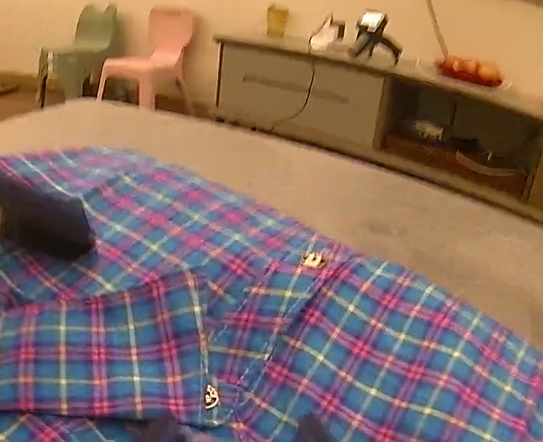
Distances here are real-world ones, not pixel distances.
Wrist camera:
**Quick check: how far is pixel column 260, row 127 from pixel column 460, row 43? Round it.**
0.8 metres.

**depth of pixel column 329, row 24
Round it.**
1.7 metres.

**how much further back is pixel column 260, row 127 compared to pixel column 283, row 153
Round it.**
1.1 metres.

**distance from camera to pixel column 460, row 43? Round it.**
1.7 metres.

